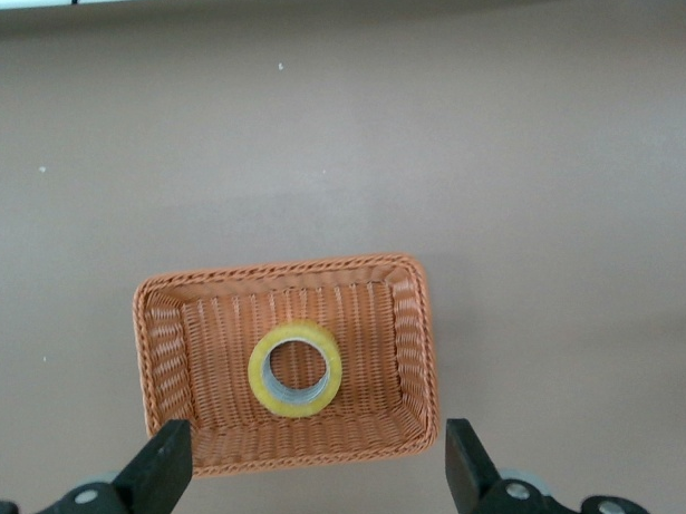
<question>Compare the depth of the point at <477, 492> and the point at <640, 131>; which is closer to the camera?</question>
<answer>Should be the point at <477, 492>.</answer>
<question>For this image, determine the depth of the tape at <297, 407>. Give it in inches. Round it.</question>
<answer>20 inches or so.</answer>
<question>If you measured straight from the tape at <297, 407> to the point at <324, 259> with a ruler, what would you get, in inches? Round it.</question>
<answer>Around 7 inches, point to point.</answer>
